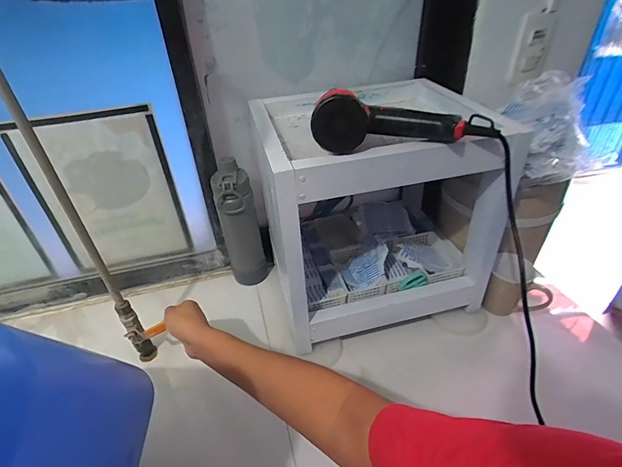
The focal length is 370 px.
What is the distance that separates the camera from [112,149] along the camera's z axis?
63.8 centimetres

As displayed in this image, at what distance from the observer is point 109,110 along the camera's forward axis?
600mm

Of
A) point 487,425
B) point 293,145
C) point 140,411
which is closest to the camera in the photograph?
point 487,425

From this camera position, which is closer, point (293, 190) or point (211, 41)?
point (293, 190)

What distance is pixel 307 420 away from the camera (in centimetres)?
39.2

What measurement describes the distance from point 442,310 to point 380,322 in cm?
12.8

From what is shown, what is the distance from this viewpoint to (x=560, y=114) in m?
0.617

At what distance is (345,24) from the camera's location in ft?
2.193

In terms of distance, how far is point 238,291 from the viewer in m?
0.795

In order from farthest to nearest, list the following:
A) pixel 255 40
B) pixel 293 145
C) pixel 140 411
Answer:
pixel 255 40, pixel 293 145, pixel 140 411

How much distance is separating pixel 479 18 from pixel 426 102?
158 mm

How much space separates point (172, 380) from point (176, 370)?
1.9 cm

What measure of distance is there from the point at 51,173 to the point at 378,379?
56.2 centimetres

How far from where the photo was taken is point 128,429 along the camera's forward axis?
15.55 inches

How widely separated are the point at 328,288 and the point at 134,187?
15.86 inches

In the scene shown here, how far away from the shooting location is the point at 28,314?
2.454 ft

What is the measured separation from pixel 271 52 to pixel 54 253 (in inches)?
21.96

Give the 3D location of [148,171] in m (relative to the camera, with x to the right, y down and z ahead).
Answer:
(-0.297, -0.114, 0.677)

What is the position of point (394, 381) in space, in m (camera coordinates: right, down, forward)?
(0.139, 0.246, 0.618)

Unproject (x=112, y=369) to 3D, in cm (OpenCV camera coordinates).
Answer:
(-21.8, 14.9, 40.7)

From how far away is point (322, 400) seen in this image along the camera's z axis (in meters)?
0.387

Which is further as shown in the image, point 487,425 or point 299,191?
point 299,191

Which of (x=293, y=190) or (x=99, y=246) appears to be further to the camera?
(x=99, y=246)
